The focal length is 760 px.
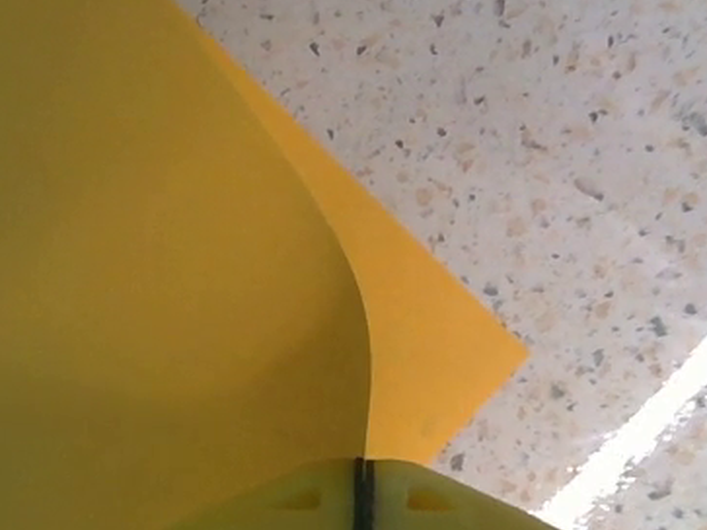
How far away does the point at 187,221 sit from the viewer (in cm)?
14.3

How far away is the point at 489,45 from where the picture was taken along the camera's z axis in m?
0.15

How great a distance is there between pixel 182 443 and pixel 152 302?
0.03 metres

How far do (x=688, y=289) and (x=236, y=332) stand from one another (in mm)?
89

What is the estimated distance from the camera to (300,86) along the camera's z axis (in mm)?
146

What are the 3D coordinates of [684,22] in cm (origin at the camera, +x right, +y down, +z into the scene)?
(6.7, -4.9, 15.0)

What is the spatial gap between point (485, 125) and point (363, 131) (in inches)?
0.95

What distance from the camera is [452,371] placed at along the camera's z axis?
147 millimetres

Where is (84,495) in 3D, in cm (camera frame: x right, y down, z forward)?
(-4.9, 4.2, 14.1)

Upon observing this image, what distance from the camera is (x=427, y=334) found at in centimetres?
14.6

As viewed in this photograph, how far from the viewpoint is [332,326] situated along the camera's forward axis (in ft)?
0.48

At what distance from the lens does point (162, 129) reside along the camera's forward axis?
143mm

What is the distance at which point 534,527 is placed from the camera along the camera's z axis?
74 mm

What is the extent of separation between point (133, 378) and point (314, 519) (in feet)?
0.25
